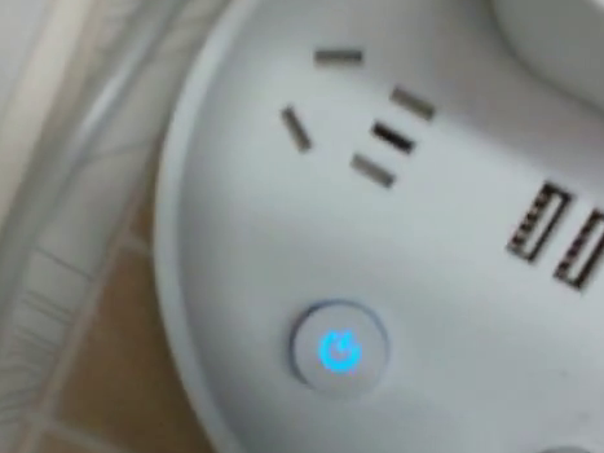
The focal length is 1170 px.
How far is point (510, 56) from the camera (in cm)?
21.0
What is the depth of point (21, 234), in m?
0.22
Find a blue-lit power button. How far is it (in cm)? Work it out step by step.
Pixel: (339, 341)
Edge pixels: (292, 348), (388, 348)
Size in pixels = 388 - 292 = 96 px
Physical size ≈ 1.7 cm
Distance from the camera = focal length · physical size / size in pixels = 1170 · 1.7 / 96 = 20.7 cm
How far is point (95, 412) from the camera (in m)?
0.23
